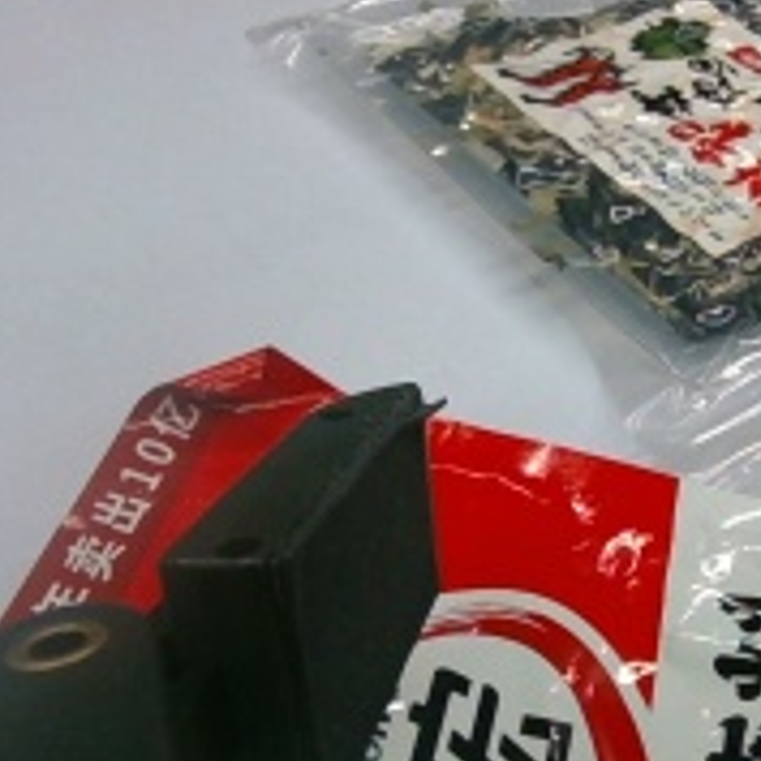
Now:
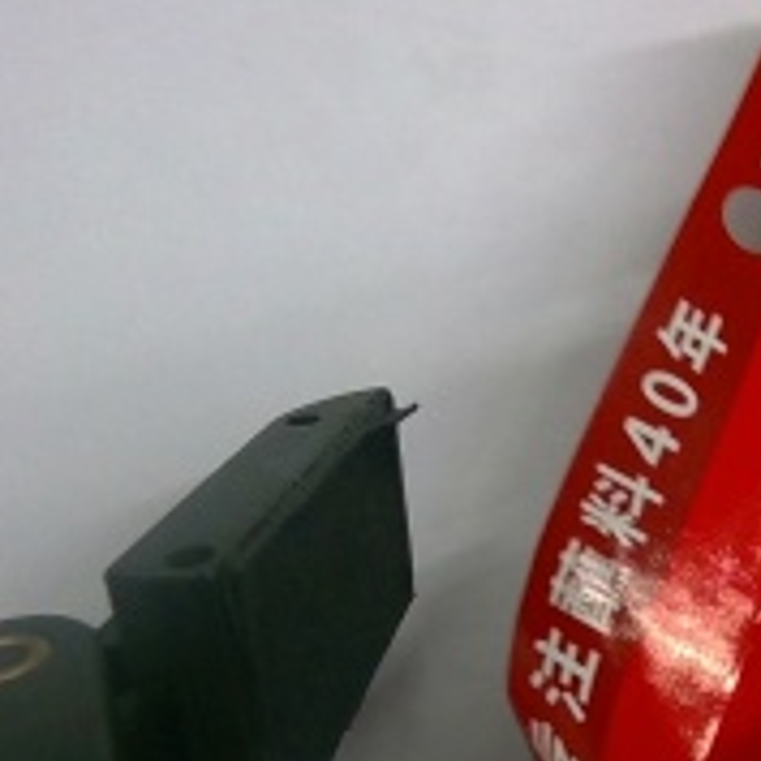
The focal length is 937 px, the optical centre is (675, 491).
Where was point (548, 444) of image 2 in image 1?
out of view
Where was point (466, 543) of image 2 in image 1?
out of view
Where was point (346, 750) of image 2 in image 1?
out of view
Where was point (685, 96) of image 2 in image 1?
hidden
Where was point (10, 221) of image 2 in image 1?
out of view
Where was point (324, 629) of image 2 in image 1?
on the gripper
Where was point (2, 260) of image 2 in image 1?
out of view
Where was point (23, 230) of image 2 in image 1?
out of view
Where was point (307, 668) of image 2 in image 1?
on the gripper
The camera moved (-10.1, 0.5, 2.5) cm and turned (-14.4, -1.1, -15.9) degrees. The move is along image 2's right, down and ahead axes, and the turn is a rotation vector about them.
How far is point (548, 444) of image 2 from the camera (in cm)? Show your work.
Same point in image 1: out of view, so can't triangulate
Estimated depth ≈ 12.1 cm
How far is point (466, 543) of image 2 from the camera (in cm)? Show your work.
Same point in image 1: out of view, so can't triangulate
Estimated depth ≈ 11.3 cm
